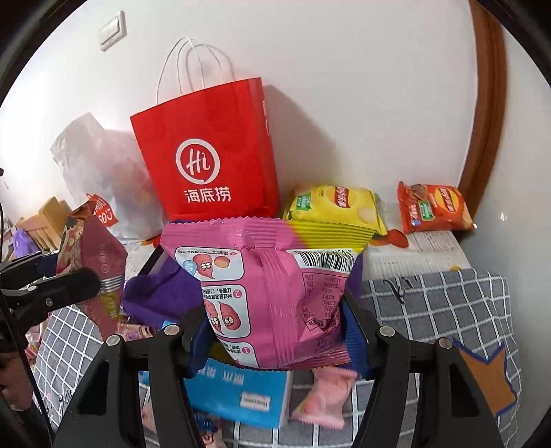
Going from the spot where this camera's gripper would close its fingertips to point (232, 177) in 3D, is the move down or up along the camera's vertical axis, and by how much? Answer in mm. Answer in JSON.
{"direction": "up", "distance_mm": 129}

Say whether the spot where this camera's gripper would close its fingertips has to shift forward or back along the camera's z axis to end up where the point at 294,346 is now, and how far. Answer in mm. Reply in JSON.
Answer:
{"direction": "back", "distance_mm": 53}

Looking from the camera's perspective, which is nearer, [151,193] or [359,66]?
[359,66]

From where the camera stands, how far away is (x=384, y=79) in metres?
0.272

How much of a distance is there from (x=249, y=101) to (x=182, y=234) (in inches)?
9.30

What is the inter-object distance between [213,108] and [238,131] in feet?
0.173

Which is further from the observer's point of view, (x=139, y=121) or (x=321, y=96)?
(x=321, y=96)

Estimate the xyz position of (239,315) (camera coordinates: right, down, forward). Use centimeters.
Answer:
(-1.5, 2.9, 7.3)

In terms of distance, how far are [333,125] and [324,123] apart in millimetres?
17

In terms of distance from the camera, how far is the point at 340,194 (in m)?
0.392

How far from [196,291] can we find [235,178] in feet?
0.619

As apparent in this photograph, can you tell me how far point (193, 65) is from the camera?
0.919 ft

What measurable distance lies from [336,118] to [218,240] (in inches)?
14.28

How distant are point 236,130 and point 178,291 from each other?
0.263 m

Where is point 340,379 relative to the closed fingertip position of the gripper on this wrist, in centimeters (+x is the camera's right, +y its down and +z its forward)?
(6.3, 11.8, 5.4)

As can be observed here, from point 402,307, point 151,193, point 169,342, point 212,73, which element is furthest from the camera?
point 151,193

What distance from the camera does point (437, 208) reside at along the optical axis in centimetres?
34.4

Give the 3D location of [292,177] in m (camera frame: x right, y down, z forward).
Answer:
(0.026, -0.121, 0.438)

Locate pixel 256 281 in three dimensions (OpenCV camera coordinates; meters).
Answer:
(-0.009, 0.017, 0.078)

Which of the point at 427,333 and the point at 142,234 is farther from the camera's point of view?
the point at 142,234

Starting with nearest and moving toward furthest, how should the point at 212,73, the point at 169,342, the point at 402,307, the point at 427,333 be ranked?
the point at 169,342 < the point at 427,333 < the point at 402,307 < the point at 212,73

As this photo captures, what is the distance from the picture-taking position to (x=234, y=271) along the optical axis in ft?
0.260

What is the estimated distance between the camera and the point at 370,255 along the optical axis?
1.079 feet

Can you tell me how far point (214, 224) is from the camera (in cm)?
9.1

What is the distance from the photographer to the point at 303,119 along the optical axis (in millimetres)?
354

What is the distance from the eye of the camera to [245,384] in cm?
15.5

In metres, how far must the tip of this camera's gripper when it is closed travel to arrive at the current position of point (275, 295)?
0.054
